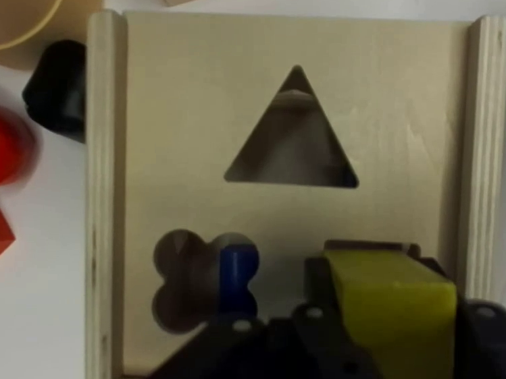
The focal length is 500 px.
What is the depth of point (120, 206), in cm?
17.1
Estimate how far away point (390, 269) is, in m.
0.15
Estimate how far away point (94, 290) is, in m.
0.17
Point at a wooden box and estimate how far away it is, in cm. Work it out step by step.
Position in the image: (189, 74)
Edges: (87, 211), (493, 217)
Span in the image = sqrt((493 - 87)**2 + (217 - 211)**2) = 406 px
Real span ~ 14.2 cm
Depth = focal length * real span / span in the image = 500 * 14.2 / 406 = 17.5 cm
